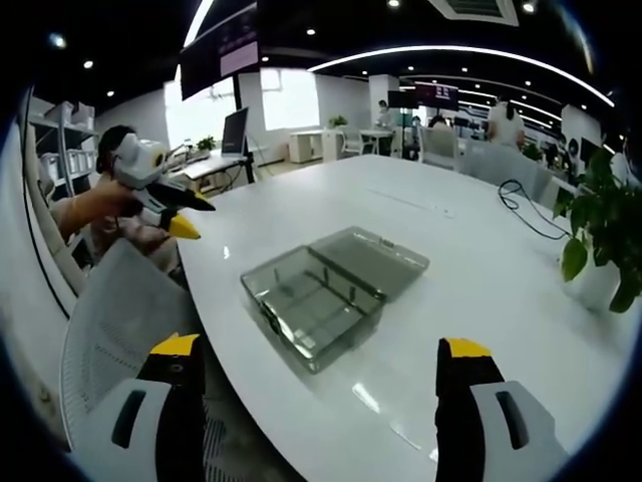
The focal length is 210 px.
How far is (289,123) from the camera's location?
4.547 meters

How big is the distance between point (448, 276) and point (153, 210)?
0.462 m

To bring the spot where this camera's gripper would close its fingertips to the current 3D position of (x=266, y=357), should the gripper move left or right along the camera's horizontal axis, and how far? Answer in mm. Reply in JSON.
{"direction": "left", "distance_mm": 69}

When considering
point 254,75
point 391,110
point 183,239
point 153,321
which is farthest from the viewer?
point 254,75

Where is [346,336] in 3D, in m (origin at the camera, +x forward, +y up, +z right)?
(0.194, -0.090, 0.024)

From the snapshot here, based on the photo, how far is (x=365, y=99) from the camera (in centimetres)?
523.0

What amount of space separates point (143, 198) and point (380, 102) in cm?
468.0

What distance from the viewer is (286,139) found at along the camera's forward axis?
4.694 metres

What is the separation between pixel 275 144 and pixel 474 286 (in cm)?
518.7

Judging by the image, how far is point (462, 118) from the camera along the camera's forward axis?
13.848 ft

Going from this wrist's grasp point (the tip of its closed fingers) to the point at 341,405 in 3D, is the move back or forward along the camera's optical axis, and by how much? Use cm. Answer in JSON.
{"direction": "forward", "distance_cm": 4.1}

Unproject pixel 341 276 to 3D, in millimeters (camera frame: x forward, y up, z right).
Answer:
(287, -43, 27)

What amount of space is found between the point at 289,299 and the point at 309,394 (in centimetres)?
14.3

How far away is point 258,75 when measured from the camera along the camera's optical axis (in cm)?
364.0

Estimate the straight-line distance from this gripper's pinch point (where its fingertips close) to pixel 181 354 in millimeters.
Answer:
88

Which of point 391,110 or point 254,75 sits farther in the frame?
point 254,75

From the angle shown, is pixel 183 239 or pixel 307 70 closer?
pixel 183 239

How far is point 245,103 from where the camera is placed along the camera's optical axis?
3.838 m

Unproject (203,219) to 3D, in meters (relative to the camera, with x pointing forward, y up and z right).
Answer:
(0.582, 0.081, -0.369)

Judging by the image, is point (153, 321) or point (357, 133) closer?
point (153, 321)

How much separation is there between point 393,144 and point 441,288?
429.8 centimetres

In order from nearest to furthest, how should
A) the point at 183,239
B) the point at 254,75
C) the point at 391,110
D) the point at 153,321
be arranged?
the point at 153,321
the point at 183,239
the point at 391,110
the point at 254,75

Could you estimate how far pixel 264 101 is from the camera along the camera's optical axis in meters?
4.027

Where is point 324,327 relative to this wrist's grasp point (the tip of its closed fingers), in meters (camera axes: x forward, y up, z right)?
(0.126, -0.041, -0.001)

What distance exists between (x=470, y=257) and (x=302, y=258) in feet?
1.046

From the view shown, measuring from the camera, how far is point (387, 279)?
273 mm

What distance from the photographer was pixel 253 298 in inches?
9.75
